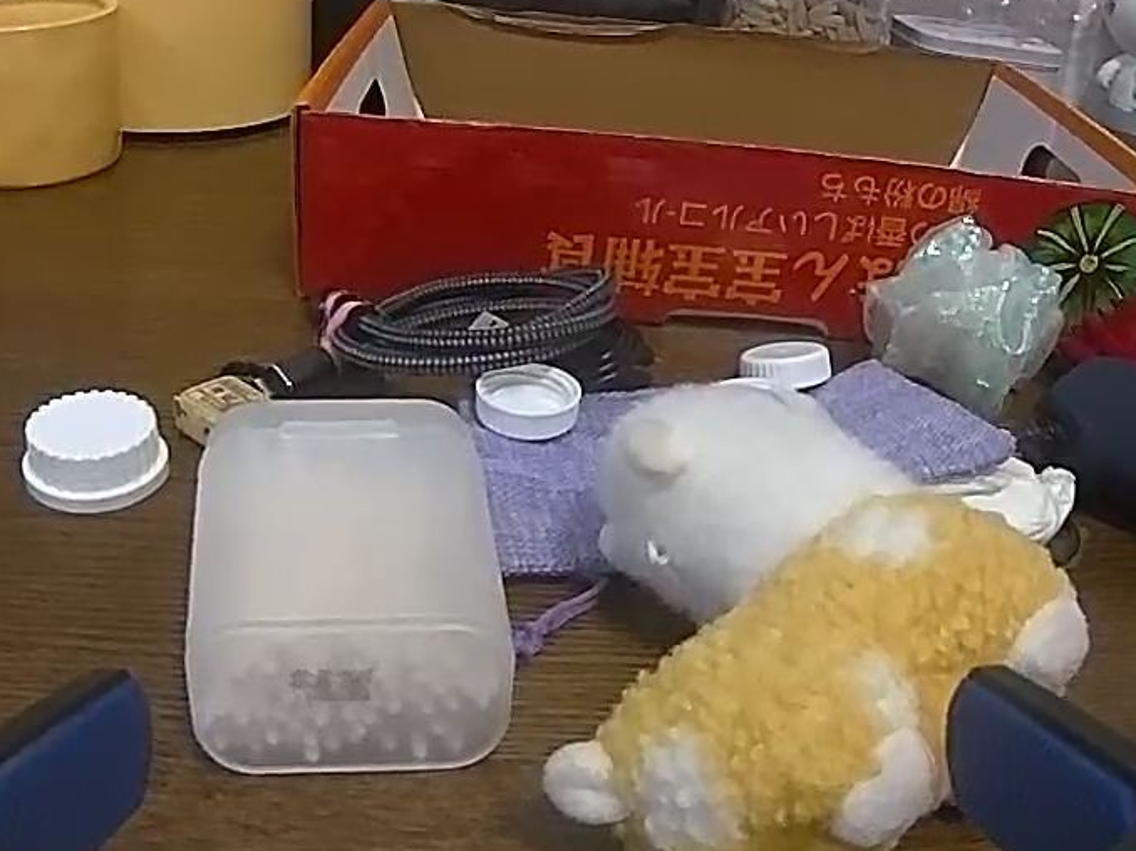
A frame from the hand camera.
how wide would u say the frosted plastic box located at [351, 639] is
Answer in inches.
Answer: 2.5 in
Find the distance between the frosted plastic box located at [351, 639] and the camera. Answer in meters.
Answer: 0.230 m
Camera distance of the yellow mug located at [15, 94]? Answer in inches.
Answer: 20.3 in
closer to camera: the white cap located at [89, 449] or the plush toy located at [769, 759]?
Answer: The plush toy
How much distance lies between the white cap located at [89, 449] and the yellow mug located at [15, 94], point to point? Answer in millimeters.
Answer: 277 mm
